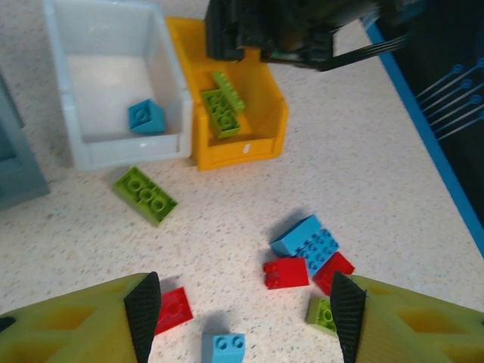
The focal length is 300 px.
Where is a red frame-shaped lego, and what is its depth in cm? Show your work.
Pixel: (336, 264)
Edges: (319, 287), (346, 260)
Size in the image = √((346 − 319)² + (287 − 260)²) = 38 px
Real size ≈ 5.0 cm
Depth = focal length × real size ÷ size in the image = 300 × 5.0 ÷ 38 = 39.5 cm
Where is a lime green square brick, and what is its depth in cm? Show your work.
Pixel: (134, 187)
Edges: (122, 177), (167, 215)
Size in the image = √((167 − 122)² + (215 − 177)²) = 59 px
Real size ≈ 6.2 cm
Depth = focal length × real size ÷ size in the image = 300 × 6.2 ÷ 59 = 31.5 cm
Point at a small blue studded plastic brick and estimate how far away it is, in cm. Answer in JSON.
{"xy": [219, 348], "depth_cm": 26.6}
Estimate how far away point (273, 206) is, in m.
0.393
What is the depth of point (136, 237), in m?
0.310
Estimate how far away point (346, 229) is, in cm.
42.9
